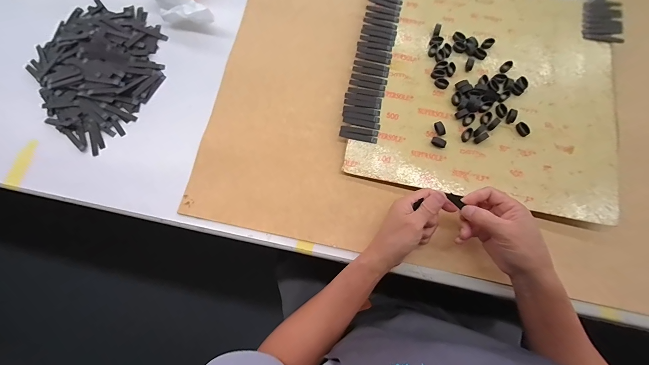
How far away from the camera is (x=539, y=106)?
0.464 m

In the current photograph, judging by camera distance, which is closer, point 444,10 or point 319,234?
point 319,234

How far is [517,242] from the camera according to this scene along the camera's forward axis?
1.124ft

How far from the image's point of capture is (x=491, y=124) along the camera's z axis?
0.448m

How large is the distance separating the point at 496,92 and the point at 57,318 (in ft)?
5.903

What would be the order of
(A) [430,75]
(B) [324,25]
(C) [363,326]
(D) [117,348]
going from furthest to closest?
1. (D) [117,348]
2. (B) [324,25]
3. (A) [430,75]
4. (C) [363,326]

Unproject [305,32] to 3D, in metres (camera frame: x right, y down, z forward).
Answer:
(-0.036, -0.275, 0.528)

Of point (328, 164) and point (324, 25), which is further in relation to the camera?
point (324, 25)

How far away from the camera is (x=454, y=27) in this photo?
1.631 ft

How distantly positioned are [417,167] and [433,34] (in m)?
0.238

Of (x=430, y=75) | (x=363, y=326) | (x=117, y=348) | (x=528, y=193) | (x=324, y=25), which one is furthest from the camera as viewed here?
(x=117, y=348)

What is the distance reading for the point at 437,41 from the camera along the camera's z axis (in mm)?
485

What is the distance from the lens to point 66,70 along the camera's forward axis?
0.486 meters

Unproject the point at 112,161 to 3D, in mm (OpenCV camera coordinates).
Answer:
(-346, -35, 469)

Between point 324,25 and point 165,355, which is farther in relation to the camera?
point 165,355

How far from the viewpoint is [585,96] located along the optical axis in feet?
1.525

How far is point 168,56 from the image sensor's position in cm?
51.3

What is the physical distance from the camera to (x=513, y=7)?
0.508 m

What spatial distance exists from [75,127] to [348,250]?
489 millimetres

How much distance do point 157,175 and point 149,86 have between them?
0.521ft

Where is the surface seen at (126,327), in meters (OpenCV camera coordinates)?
(-0.981, 0.718, 1.429)

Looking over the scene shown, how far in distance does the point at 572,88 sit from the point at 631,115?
0.157m

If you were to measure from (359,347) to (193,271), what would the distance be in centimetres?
98.4
